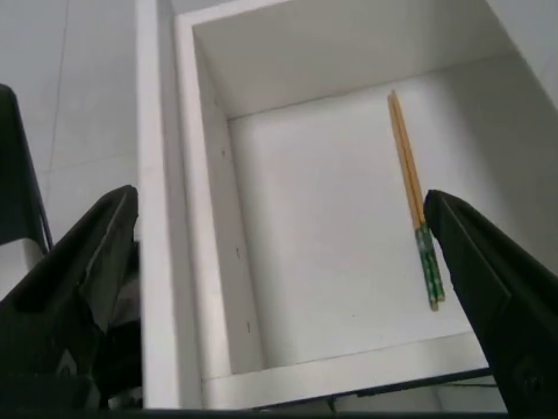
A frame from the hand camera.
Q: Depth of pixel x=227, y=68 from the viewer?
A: around 37.4 centimeters
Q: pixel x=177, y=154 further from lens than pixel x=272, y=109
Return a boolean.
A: false
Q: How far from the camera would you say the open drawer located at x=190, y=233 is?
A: around 24.6 centimeters
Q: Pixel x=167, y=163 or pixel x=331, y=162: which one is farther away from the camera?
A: pixel x=331, y=162
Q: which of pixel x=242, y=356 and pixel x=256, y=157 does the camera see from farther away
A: pixel x=256, y=157
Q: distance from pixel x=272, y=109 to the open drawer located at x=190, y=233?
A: around 23.6 centimeters
